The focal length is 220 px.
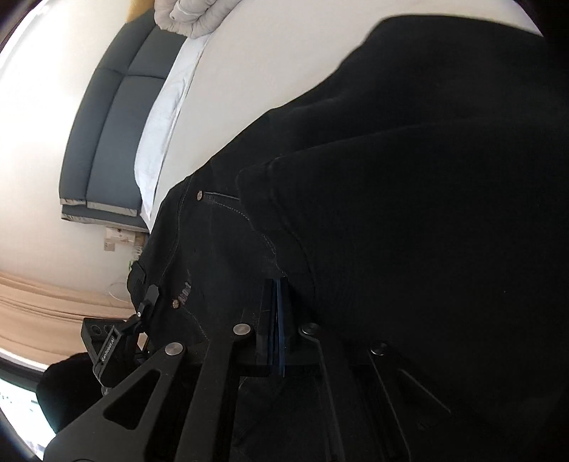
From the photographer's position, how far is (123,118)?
95.6cm

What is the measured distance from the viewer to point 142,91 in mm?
964

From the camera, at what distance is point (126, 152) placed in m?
1.018

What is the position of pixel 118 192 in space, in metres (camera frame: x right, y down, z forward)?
(-0.988, -0.211, 1.046)

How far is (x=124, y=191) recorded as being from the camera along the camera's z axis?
1062mm

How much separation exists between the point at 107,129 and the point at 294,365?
4.970 feet

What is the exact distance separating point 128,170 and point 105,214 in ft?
1.125

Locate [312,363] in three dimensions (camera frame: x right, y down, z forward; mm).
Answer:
(11, 48, 67)

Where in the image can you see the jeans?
[426, 213]

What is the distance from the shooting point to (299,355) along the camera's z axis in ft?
0.231

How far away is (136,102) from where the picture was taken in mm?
966

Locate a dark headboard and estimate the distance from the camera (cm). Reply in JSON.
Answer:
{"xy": [110, 124], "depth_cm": 92.2}

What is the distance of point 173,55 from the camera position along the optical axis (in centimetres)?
96.4

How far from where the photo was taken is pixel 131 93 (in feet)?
3.065
